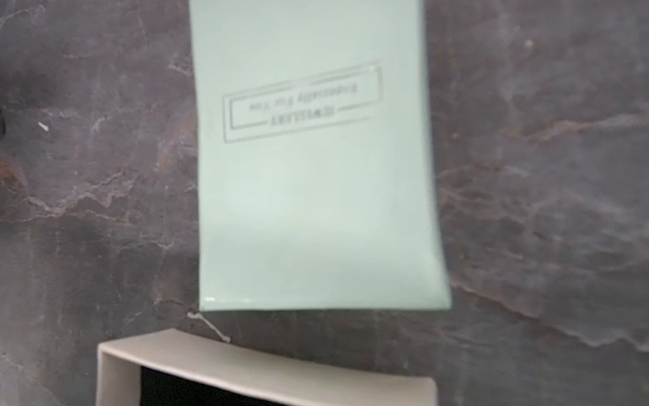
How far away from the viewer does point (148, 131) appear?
128mm

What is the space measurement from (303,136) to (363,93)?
0.01 m

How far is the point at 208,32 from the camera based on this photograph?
97mm

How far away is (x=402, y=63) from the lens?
8.8 cm

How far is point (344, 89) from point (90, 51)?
0.323ft

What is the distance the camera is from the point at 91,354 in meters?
0.12

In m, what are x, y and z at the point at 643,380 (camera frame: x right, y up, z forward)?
(0.063, -0.035, 0.104)

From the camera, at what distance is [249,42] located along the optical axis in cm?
9.4

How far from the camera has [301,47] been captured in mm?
92

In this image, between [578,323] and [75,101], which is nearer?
[578,323]

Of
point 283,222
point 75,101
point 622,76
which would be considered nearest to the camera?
point 283,222

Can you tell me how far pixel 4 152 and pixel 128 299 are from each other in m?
0.08

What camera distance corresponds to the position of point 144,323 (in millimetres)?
120

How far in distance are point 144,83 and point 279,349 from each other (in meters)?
0.09

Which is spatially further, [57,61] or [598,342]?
[57,61]

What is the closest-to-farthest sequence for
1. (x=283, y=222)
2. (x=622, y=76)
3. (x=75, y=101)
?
1. (x=283, y=222)
2. (x=622, y=76)
3. (x=75, y=101)

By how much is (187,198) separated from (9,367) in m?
0.09

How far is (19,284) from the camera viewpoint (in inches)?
5.06

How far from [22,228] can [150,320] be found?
0.06 meters

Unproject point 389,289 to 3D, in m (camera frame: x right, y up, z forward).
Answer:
(0.011, -0.015, 0.084)

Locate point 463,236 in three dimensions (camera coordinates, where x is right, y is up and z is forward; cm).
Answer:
(3.1, -0.8, 11.2)

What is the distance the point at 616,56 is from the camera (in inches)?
4.46

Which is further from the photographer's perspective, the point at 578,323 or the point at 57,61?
the point at 57,61
